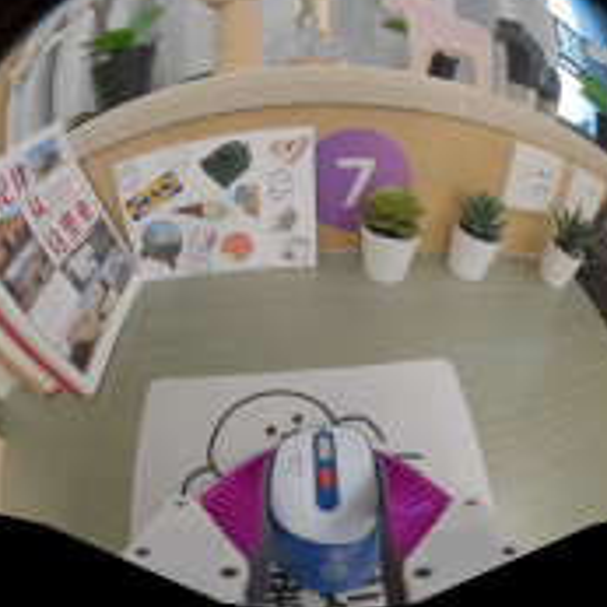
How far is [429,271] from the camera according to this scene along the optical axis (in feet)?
1.058

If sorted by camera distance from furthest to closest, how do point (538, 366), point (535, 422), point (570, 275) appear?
point (570, 275), point (538, 366), point (535, 422)

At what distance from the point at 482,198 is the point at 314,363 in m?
0.237

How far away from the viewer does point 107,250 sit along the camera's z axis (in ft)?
0.917

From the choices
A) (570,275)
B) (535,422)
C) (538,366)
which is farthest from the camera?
(570,275)

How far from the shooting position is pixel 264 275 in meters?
0.328

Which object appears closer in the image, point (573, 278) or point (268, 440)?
point (268, 440)

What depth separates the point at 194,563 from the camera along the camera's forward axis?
5.7 cm

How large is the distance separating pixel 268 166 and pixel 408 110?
0.146 m

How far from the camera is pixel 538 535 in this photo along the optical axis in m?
0.118

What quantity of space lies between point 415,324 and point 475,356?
0.063m

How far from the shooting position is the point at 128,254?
313 millimetres

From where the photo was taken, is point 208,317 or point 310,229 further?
point 310,229

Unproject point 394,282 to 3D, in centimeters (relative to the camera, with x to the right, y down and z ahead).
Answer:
(9.4, -2.3, 31.0)

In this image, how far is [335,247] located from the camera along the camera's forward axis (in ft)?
1.139

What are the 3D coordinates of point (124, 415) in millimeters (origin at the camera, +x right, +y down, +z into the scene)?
(-154, 90, 215)

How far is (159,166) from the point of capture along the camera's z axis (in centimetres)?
26.1

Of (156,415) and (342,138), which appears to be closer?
(156,415)

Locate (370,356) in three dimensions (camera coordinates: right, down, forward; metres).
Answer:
(0.055, 0.043, 0.247)

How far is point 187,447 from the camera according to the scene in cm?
19.6

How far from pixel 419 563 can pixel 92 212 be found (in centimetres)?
37.3

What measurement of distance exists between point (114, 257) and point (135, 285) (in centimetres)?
4.5

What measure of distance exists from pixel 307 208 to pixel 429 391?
0.672 feet
